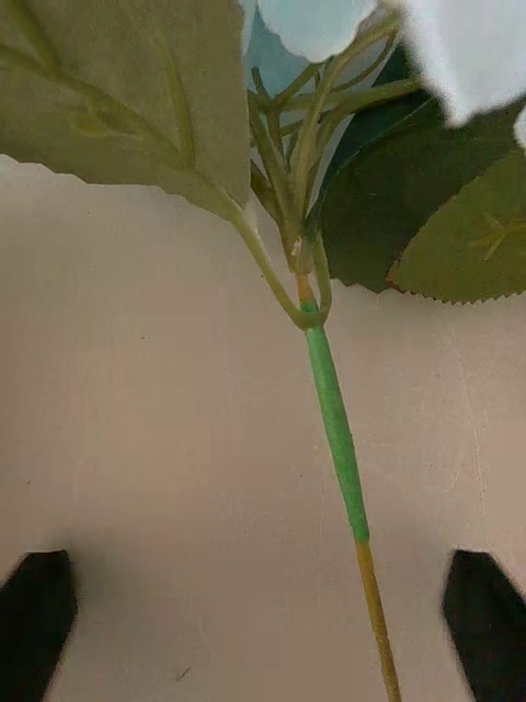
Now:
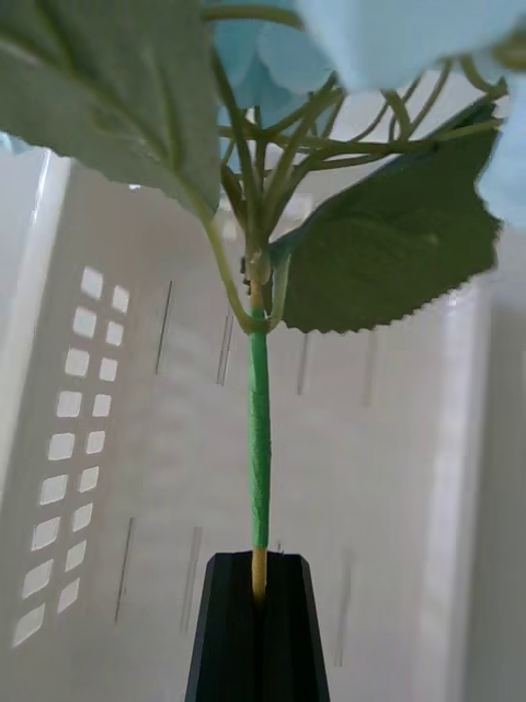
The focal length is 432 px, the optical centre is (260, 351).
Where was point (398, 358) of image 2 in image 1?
out of view
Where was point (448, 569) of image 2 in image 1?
out of view
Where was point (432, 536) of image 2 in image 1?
out of view
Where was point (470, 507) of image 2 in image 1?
out of view
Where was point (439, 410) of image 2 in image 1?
out of view
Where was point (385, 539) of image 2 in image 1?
out of view
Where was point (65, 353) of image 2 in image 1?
out of view
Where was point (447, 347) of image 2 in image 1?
out of view
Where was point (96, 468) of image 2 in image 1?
out of view
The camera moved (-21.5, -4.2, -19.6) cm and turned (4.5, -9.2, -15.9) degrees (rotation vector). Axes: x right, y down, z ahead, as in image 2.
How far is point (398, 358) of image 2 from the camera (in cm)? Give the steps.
In image 1: out of view, so can't triangulate
Estimated depth: about 31.0 cm
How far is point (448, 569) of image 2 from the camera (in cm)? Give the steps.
In image 1: out of view, so can't triangulate
Estimated depth: about 28.6 cm
